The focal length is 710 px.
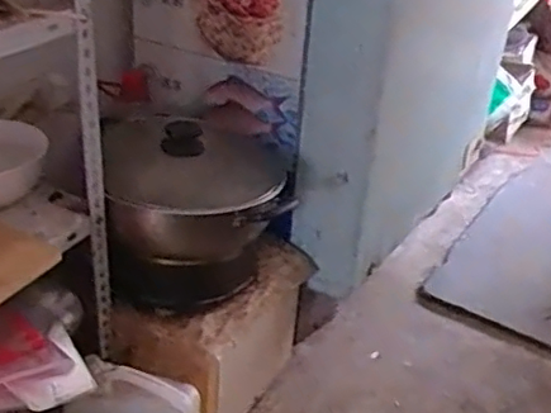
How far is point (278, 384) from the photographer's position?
1.421m

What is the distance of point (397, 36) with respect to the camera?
117.5cm

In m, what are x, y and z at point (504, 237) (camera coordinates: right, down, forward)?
(0.643, 0.087, 2.031)

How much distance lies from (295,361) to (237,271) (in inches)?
16.25

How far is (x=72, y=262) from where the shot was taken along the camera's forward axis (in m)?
1.049

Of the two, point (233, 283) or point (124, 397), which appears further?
point (233, 283)

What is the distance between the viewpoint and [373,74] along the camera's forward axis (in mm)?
1205

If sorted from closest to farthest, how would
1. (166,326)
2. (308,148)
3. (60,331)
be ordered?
1. (60,331)
2. (166,326)
3. (308,148)

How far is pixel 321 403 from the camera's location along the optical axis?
4.591ft

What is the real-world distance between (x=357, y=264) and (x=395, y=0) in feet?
1.605

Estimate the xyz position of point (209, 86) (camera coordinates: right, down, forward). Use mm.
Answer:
(-128, -232, 1371)

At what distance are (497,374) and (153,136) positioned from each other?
2.999 feet

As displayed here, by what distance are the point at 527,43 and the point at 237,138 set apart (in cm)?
171.9

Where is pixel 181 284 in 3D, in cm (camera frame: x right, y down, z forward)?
(-15.3, 12.7, 115.2)

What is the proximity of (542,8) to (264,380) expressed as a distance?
6.369 feet

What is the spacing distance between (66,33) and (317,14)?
448mm

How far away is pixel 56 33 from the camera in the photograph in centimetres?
86.0

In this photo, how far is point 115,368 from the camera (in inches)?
42.36

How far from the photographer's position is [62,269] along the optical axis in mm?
1054

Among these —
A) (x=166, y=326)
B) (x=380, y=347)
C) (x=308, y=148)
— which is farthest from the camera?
(x=380, y=347)

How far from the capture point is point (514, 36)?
2.590 meters

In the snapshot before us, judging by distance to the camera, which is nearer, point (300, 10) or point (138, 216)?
point (138, 216)

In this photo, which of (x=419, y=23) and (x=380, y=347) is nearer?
(x=419, y=23)
